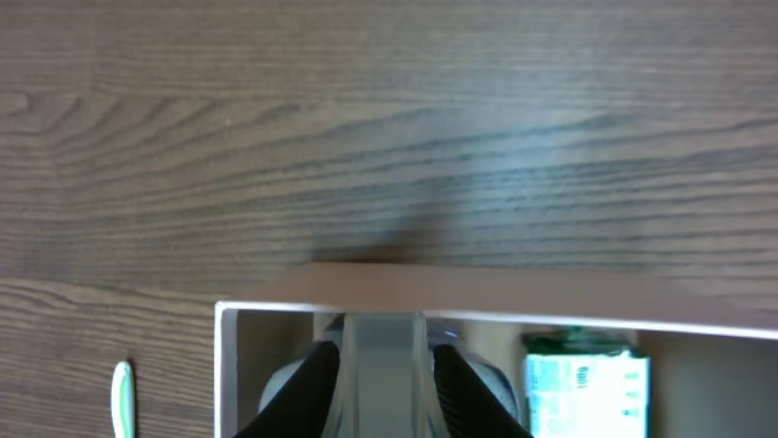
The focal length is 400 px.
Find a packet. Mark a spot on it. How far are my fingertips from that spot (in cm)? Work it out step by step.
Where the fingertips would meet: pixel (386, 360), depth ~ 9.5 cm
Packet: pixel (584, 389), depth ~ 18.9 cm
Ahead = object depth - fingertip depth = 18.9 - 9.5 = 9.4 cm
Right of the fingertips ~ 9.4 cm
Down from the fingertips ~ 4.8 cm
Distance = sqrt(ahead**2 + right**2 + down**2) = sqrt(9.4**2 + 9.4**2 + 4.8**2) = 14.1 cm
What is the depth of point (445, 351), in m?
0.087
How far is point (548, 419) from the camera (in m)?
0.191
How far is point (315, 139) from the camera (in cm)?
23.3
